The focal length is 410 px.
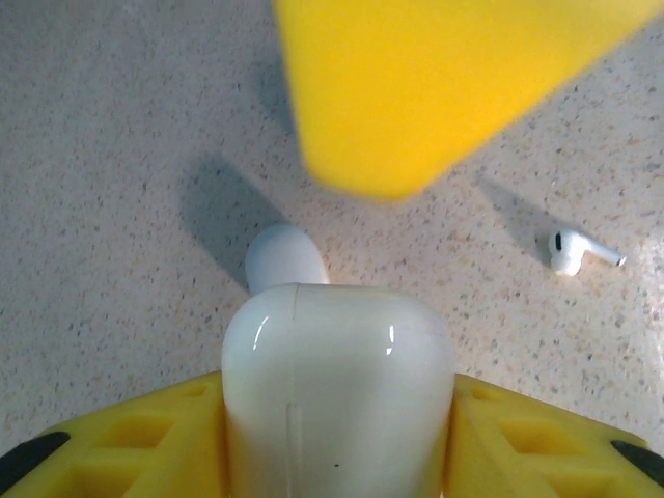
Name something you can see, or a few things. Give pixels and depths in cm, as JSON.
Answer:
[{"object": "closed white charging case", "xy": [337, 384], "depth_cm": 6.6}]

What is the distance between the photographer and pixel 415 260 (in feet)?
0.72

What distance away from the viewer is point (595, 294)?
19.0cm

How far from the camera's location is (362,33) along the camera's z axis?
3.6 cm

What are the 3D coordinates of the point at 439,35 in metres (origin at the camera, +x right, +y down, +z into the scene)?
(0.009, -0.018, 0.035)

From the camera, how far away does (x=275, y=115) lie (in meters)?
0.28

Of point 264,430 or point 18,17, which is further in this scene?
point 18,17

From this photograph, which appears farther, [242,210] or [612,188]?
[242,210]

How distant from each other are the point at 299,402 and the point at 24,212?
0.36 meters

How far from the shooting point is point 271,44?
31.0 cm

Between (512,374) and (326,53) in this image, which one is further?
(512,374)

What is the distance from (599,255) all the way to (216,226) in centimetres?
21.9

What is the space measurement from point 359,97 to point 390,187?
15 millimetres

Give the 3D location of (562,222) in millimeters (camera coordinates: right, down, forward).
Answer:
(118, -13, 205)

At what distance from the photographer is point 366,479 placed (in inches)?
2.69

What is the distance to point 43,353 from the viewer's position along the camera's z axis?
10.65 inches

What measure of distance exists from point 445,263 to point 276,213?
10.8 cm

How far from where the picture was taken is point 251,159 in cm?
27.7
